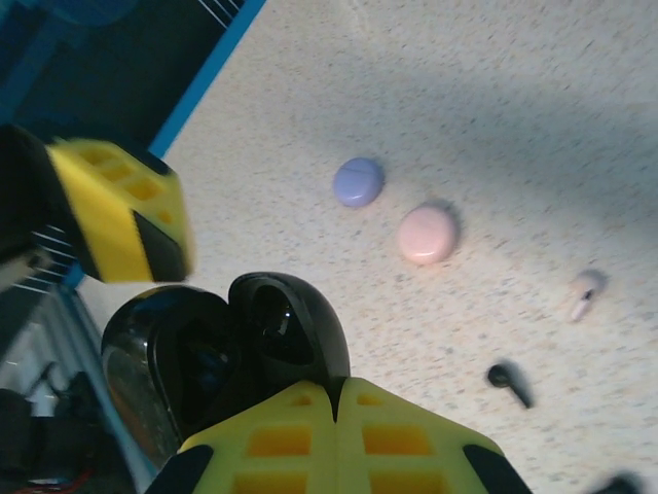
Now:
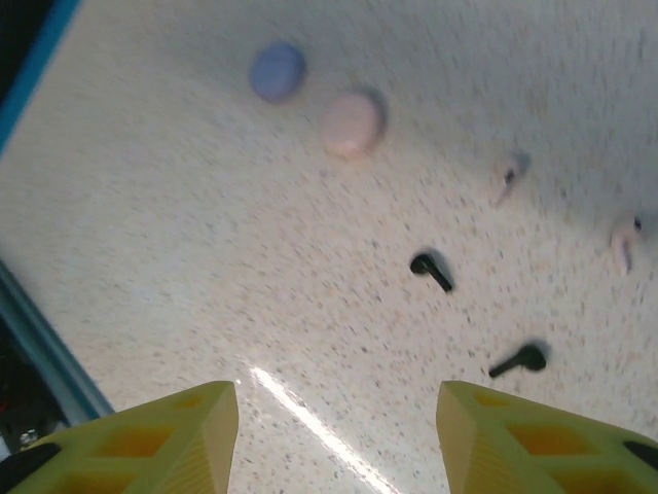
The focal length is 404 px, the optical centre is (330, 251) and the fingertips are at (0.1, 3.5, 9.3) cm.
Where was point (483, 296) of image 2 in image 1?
[565, 416]
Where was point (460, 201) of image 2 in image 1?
[536, 315]
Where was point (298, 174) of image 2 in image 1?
[374, 276]
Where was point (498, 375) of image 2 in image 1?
out of view
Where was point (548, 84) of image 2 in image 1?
[623, 207]
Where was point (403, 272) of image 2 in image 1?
[479, 382]
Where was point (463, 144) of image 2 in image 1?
[538, 259]
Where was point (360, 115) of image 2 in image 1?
[436, 227]
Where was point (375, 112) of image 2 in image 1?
[451, 224]
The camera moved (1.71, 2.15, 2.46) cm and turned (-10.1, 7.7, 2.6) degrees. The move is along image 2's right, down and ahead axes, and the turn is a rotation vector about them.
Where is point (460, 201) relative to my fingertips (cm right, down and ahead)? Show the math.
In image 1: (536, 315)
Lens distortion: small
With the camera's turn undone = (536, 315) rotated by (10.1, -7.7, -2.6) degrees = (471, 234)
Shift in y = 234 - 201 = 33 px
Pixels from centre = 234 - 251 = -17 px
Depth = (focal length * move down - pixels from centre * move ahead) / shift = (404 * 2.15 - (-17) * 2.46) / 33 = (868.6 - (-41.82)) / 33 = 910.42 / 33 = 27.6 cm
Right of the camera = (x - centre x) * depth / focal length = (460 - 330) * 27.6 / 404 = 8.9 cm
Down from the camera = (y - centre y) * depth / focal length = (201 - 251) * 27.6 / 404 = -3.4 cm
Offset = (right, down, depth) - fingertips = (8.9, -3.4, 27.6) - (0.1, 3.5, 9.3) = (8.8, -6.9, 18.3) cm
Between the fingers? no
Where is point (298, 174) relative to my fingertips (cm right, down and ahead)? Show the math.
In image 1: (374, 276)
Lens distortion: small
With the camera's turn undone = (374, 276) rotated by (10.1, -7.7, -2.6) degrees = (319, 204)
Shift in y = 204 - 174 = 30 px
Pixels from centre = 204 - 251 = -47 px
Depth = (focal length * move down - pixels from centre * move ahead) / shift = (404 * 2.15 - (-47) * 2.46) / 30 = (868.6 - (-115.62)) / 30 = 984.22 / 30 = 32.8 cm
Right of the camera = (x - centre x) * depth / focal length = (298 - 330) * 32.8 / 404 = -2.6 cm
Down from the camera = (y - centre y) * depth / focal length = (174 - 251) * 32.8 / 404 = -6.3 cm
Offset = (right, down, depth) - fingertips = (-2.6, -6.3, 32.8) - (0.1, 3.5, 9.3) = (-2.7, -9.8, 23.5) cm
Between the fingers? no
